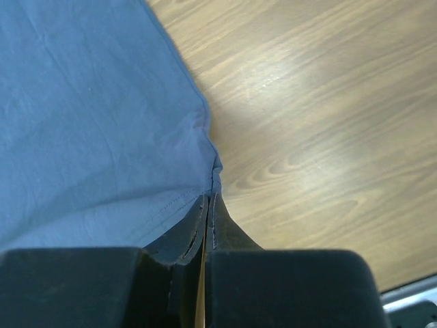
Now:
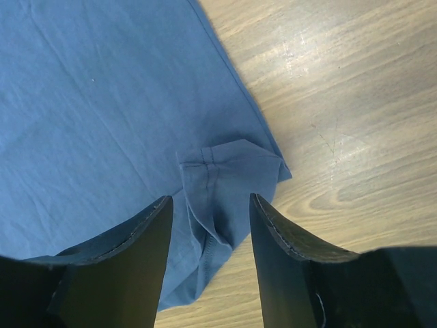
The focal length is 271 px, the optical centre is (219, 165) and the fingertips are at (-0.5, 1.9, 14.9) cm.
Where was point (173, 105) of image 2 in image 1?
[148, 106]
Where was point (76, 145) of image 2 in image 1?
[72, 140]
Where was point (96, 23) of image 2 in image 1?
[94, 48]
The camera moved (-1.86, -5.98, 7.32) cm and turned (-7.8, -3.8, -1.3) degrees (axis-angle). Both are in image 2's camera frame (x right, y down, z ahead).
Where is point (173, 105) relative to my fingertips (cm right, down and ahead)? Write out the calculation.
Match in image 1: (148, 106)
Lens distortion: small
Without the rotation = (148, 106) rotated by (7.8, 3.8, 1.3) degrees = (166, 66)
Disparity in y = 66 − 105 = -39 px
Pixels from centre = 66 − 165 = -99 px
Depth = (focal length × move down − pixels from centre × move ahead) ÷ disparity = (271 × (-5.98) − (-99) × 7.32) ÷ (-39) = (-1620.58 − (-724.68)) ÷ (-39) = -895.9 ÷ (-39) = 23.0 cm
Right of the camera = (x − centre x) × depth ÷ focal length = (173 − 219) × 23.0 ÷ 271 = -3.9 cm
Down from the camera = (y − centre y) × depth ÷ focal length = (105 − 165) × 23.0 ÷ 271 = -5.1 cm
Offset = (right, down, depth) − fingertips = (-3.9, -5.1, 23.0) − (-0.5, 1.9, 14.9) = (-3.4, -7.0, 8.1) cm
Is that point where the fingertips would close? no
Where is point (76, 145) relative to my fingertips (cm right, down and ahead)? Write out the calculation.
Match in image 1: (72, 140)
Lens distortion: small
Without the rotation = (72, 140) rotated by (7.8, 3.8, 1.3) degrees = (93, 100)
Disparity in y = 100 − 145 = -45 px
Pixels from centre = 100 − 165 = -65 px
Depth = (focal length × move down − pixels from centre × move ahead) ÷ disparity = (271 × (-5.98) − (-65) × 7.32) ÷ (-45) = (-1620.58 − (-475.8)) ÷ (-45) = -1144.78 ÷ (-45) = 25.4 cm
Right of the camera ≈ -13.7 cm
Down from the camera ≈ -1.9 cm
Offset = (right, down, depth) − fingertips = (-13.7, -1.9, 25.4) − (-0.5, 1.9, 14.9) = (-13.2, -3.8, 10.5) cm
Is that point where the fingertips would close? no
